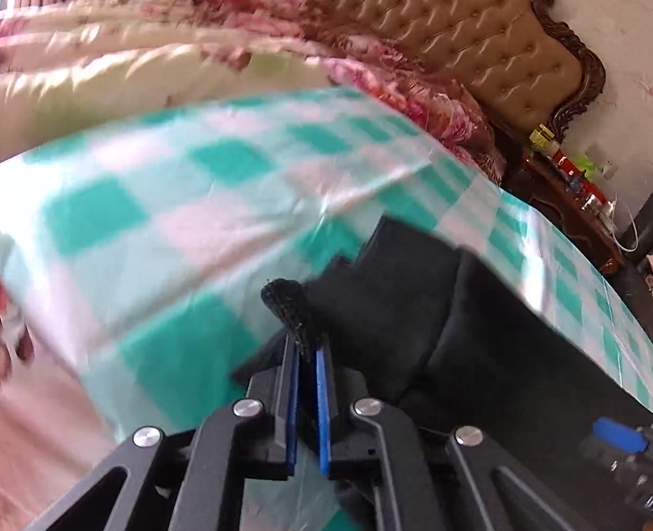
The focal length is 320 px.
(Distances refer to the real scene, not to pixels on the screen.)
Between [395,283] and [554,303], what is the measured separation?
0.884ft

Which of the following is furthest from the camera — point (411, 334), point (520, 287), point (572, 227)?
point (572, 227)

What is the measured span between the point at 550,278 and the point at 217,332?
38.6 cm

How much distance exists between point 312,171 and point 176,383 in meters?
0.195

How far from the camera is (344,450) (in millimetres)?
67

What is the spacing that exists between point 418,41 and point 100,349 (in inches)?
63.15

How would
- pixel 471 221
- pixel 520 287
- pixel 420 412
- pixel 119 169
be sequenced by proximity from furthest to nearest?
pixel 471 221 > pixel 520 287 > pixel 119 169 > pixel 420 412

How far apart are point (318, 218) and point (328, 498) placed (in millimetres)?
168

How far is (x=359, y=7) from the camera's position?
4.027 ft

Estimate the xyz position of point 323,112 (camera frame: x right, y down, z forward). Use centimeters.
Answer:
(-0.3, -19.0, 37.2)

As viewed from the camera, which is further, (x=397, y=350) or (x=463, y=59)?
(x=463, y=59)

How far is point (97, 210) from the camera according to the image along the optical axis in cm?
15.0

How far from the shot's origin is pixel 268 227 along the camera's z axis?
0.193 m

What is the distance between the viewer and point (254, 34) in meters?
0.714

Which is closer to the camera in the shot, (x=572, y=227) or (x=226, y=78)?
(x=226, y=78)

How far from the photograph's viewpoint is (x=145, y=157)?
0.196 m

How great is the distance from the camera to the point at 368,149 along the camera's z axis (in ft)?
1.121

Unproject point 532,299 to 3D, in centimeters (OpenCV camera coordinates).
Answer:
(21.8, 3.5, 29.2)

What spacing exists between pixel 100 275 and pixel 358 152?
0.886 feet

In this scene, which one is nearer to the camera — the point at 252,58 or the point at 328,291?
the point at 328,291

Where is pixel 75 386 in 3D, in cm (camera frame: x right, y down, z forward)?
(-10.3, 5.1, 9.8)

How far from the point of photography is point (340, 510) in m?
0.112

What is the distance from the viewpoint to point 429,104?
2.348 ft
